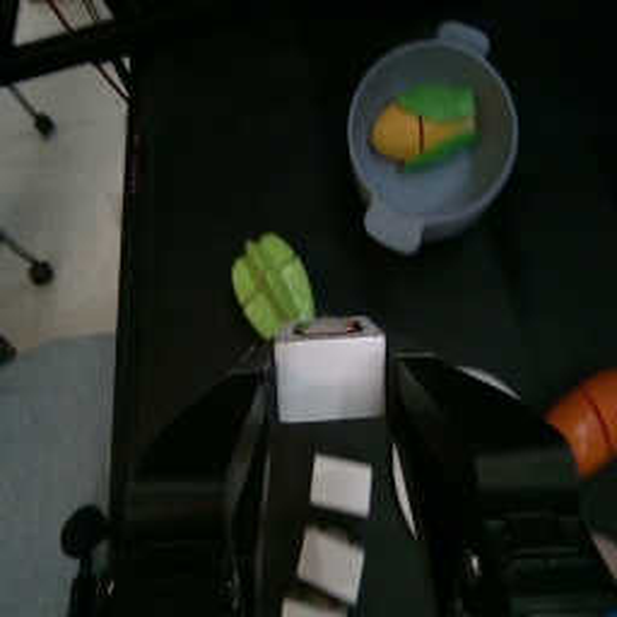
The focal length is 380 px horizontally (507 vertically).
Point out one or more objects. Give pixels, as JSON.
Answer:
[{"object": "pale floor", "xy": [61, 266]}]

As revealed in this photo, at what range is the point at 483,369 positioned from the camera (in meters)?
0.277

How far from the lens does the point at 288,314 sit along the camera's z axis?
0.275m

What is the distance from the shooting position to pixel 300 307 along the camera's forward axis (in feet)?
0.909
